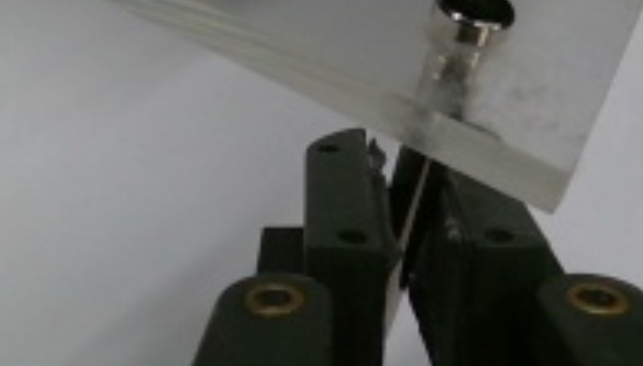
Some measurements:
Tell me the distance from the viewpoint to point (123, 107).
15.5 cm.
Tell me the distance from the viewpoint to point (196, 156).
15.0 cm.
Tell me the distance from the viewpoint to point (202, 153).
15.0 cm.
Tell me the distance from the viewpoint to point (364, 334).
8.0 cm.
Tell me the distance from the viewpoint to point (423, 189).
9.5 cm.
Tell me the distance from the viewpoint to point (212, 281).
13.4 cm.
